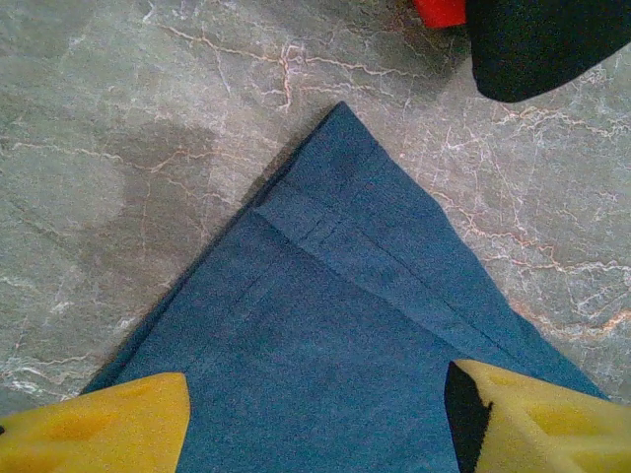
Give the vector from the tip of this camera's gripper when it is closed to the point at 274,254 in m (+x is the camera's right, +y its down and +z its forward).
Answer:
(-0.014, -0.029, 0.044)

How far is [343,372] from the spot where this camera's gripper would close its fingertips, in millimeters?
70

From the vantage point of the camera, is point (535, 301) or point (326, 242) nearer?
point (326, 242)

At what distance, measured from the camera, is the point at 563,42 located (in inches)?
4.17

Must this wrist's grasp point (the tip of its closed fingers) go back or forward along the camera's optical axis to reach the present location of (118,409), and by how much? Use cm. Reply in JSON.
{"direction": "back", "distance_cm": 2.3}

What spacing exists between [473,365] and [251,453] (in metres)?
0.105

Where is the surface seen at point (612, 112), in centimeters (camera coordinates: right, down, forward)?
(14.7, -6.1, 18.6)

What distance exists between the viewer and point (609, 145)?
0.624 feet

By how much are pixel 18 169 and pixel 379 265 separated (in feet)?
0.395

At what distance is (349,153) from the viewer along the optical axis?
133mm

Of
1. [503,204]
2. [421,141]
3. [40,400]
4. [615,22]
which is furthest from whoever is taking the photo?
[503,204]

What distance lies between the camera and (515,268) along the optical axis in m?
0.184

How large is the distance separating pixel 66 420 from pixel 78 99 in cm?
8.8

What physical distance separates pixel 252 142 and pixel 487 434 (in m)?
0.105

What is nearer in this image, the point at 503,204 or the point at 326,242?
the point at 326,242

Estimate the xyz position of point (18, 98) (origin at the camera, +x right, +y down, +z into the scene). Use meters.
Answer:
(-0.082, -0.039, 0.108)

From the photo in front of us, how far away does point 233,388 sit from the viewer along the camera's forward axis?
144 millimetres

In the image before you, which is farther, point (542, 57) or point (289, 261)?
point (289, 261)

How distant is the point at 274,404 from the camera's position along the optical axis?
0.151m

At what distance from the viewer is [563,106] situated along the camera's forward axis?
0.175 meters

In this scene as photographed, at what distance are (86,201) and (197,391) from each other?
76 millimetres

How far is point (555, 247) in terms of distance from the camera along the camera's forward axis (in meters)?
0.191

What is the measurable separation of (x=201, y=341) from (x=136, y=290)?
0.093 feet

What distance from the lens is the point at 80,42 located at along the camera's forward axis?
0.110m

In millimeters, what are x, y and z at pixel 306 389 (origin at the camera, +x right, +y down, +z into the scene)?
(-2, 61, 155)

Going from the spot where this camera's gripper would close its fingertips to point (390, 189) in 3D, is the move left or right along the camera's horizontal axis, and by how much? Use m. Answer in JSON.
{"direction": "right", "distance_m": 0.028}

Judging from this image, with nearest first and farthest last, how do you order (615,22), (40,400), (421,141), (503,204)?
(615,22) → (40,400) → (421,141) → (503,204)
